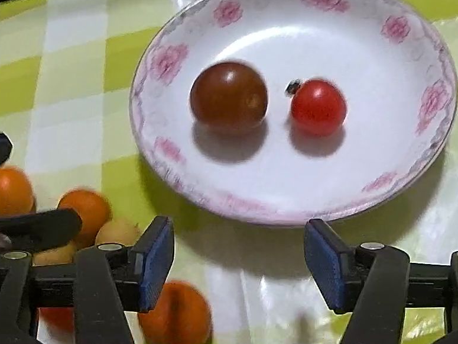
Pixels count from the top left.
After a horizontal flip of the picture, would the dark tomato @ (x=229, y=92) sit further to the left or right than the small orange @ (x=9, y=194)?
Answer:
left
Swiping on a touchscreen showing this image from the dark tomato @ (x=229, y=92) straight over to the small orange @ (x=9, y=194), would the swipe go left or right?
Answer:
left
